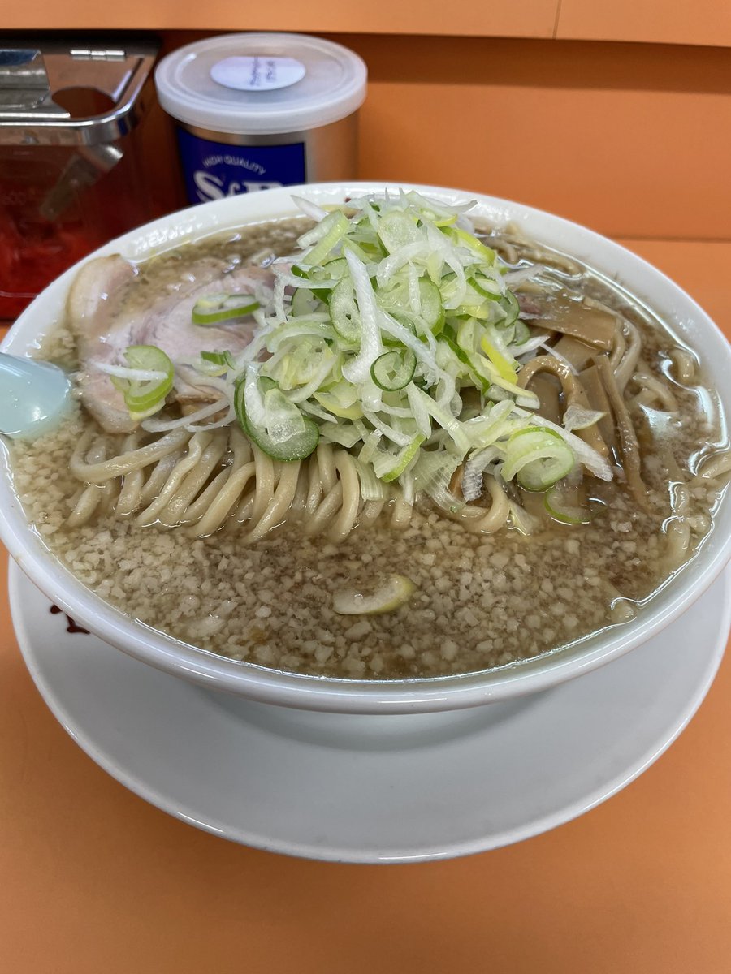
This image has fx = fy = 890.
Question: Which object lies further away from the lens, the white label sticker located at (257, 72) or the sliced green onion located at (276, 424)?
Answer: the white label sticker

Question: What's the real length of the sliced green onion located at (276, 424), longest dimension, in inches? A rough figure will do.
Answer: 1 in

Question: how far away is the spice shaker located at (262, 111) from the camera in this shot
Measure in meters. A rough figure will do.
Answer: 0.34 m

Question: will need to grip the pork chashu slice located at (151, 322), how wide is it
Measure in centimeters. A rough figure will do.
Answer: 6 cm

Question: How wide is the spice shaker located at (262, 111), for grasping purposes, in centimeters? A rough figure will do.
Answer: 7 cm

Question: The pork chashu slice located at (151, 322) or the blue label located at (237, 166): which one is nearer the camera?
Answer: the pork chashu slice

